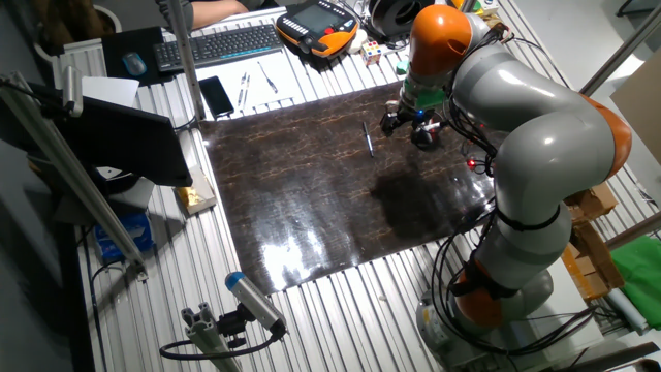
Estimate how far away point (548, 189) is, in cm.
71.2
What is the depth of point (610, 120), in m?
0.726
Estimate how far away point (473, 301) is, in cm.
94.8
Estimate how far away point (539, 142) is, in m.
0.705
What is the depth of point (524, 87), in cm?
80.8
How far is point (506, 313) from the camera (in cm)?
93.8
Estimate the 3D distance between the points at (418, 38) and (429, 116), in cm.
33.7
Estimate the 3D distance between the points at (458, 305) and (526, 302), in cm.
13.5
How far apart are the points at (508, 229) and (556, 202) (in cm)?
12.2
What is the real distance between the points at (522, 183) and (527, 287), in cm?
28.9
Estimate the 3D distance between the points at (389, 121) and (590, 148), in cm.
59.8
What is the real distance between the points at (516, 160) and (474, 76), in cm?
21.2
